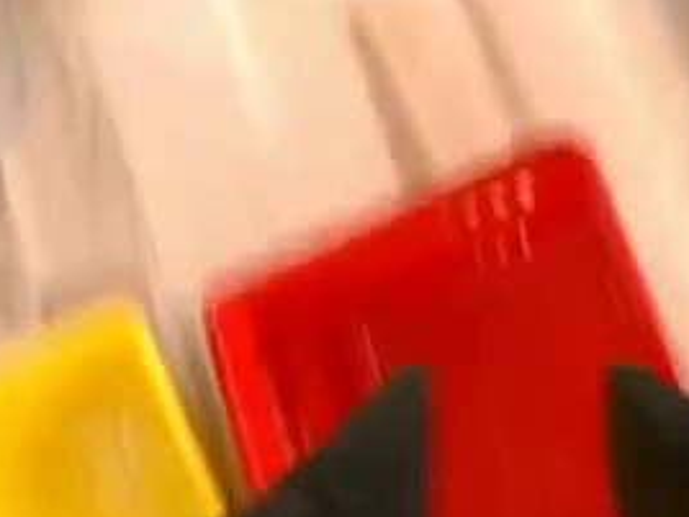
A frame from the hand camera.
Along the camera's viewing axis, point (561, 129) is 30.8cm out.
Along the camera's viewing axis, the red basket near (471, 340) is 28.2cm out.
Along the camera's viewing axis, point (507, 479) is 27.4cm out.
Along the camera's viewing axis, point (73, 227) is 31.6cm out.
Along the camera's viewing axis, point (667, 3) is 31.6cm out.
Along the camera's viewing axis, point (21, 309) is 31.1cm out.
